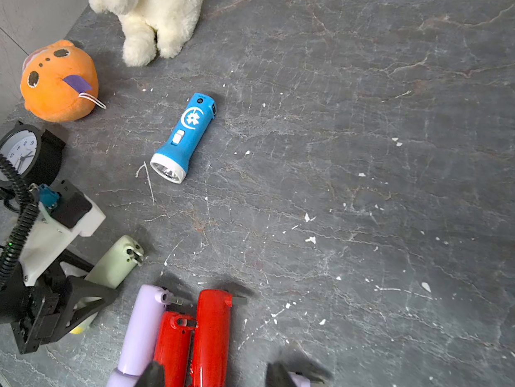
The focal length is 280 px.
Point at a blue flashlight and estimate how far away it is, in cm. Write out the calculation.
Pixel: (170, 159)
Edges: (163, 177), (204, 94)
Span in pixels = √((204 − 163)² + (177 − 94)²) = 93 px
Real span ≈ 11.8 cm
Distance = focal length × real span / span in pixels = 280 × 11.8 / 93 = 35.5 cm
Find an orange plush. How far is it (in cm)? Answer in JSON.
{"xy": [59, 86], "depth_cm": 39.7}
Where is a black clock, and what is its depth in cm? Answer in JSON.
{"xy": [31, 149], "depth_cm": 44.0}
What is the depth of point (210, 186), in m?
0.37
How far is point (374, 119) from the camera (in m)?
0.33
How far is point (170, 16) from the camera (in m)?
0.42
